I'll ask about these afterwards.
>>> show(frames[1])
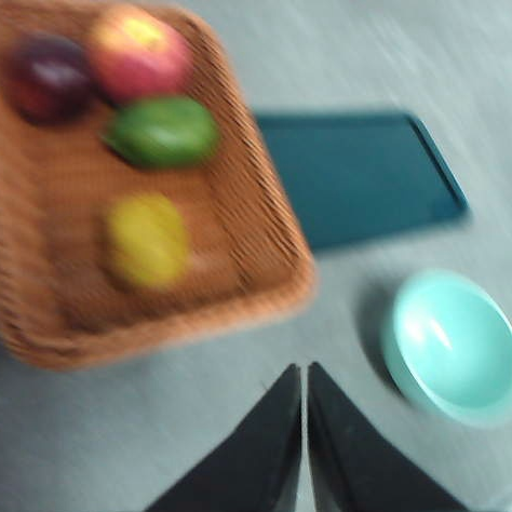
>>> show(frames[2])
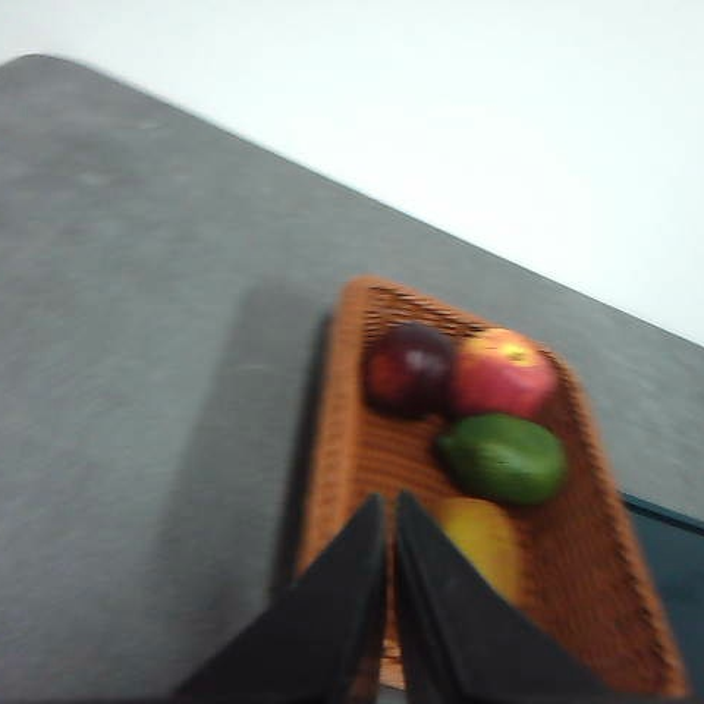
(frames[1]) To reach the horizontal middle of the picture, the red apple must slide right.
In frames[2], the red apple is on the right.
